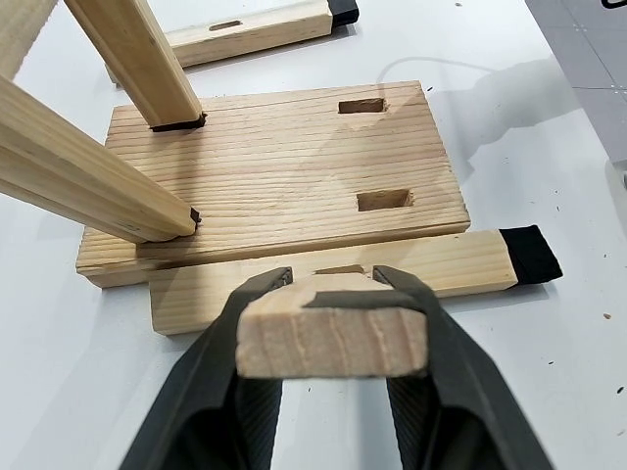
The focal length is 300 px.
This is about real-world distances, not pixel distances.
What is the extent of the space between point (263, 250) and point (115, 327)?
0.097 m

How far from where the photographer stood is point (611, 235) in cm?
19.7

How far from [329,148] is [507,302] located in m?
0.148

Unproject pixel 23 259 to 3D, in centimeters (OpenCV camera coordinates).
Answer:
(-19.6, 0.3, 19.3)

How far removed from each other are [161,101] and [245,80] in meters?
0.094

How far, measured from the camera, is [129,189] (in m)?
0.130

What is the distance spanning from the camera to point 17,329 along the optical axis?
17.3 centimetres

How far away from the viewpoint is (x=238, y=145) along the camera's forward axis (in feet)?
0.673

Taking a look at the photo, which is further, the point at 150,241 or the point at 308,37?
the point at 308,37

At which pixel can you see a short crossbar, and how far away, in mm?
(333, 343), 55 mm

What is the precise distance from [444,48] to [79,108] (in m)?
0.330

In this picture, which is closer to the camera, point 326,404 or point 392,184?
point 326,404

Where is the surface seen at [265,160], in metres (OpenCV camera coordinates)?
(-0.040, -0.064, 0.199)

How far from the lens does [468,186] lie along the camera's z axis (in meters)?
0.216

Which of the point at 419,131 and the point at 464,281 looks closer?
the point at 464,281

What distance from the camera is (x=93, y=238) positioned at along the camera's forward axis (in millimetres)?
174

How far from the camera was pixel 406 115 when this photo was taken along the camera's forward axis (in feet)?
0.709

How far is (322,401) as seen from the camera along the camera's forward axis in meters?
0.155
